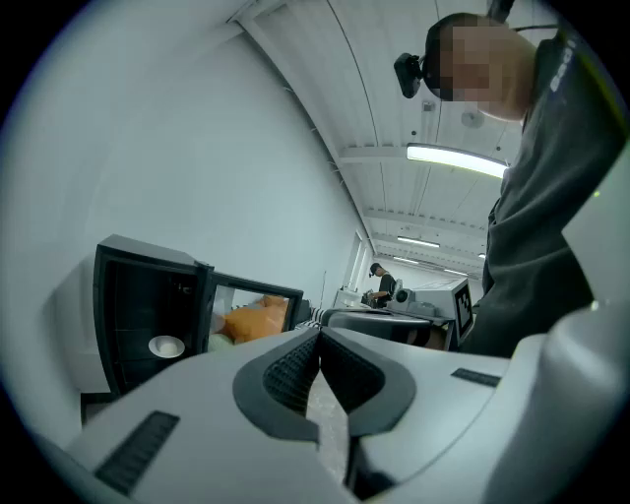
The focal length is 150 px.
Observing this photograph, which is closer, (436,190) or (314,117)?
(314,117)

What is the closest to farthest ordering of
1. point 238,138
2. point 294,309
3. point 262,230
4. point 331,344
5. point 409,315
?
point 331,344
point 409,315
point 294,309
point 238,138
point 262,230

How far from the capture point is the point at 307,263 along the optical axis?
2053 mm

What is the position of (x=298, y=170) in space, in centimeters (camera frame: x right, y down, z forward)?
(-19.6, -92.9, 153.9)

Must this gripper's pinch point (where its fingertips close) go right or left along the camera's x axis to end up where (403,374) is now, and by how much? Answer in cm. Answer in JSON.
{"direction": "right", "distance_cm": 2.8}

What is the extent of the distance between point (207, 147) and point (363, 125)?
1.695m

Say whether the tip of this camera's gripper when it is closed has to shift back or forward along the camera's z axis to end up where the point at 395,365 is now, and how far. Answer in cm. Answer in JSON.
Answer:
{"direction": "back", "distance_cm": 5.7}

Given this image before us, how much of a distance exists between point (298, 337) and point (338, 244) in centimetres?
276.0

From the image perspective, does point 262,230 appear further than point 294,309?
Yes

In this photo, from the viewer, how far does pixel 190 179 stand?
2.305 feet

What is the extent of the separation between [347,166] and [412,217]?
1910 millimetres

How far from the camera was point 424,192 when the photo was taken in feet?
7.047

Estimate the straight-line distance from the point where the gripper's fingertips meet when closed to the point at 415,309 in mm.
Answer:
114

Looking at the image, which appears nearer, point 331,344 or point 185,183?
point 331,344

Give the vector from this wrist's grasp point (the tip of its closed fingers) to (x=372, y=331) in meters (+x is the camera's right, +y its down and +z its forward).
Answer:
(0.039, 0.012, 0.002)

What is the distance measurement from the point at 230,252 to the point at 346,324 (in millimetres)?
1187

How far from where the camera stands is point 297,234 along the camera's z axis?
69.09 inches

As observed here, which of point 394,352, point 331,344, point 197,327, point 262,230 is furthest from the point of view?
point 262,230

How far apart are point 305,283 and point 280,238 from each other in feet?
2.866

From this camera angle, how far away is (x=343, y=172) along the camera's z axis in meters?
2.192

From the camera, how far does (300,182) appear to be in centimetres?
161.2

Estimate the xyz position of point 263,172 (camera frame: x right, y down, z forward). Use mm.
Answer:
(-459, -702, 1160)

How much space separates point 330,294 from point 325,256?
93.6cm

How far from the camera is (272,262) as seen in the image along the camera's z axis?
148.4 centimetres

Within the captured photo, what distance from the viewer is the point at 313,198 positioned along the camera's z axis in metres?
1.875

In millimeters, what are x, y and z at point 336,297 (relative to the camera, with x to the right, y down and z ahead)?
(455, 1016, 3279)

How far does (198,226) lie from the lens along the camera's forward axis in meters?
0.823
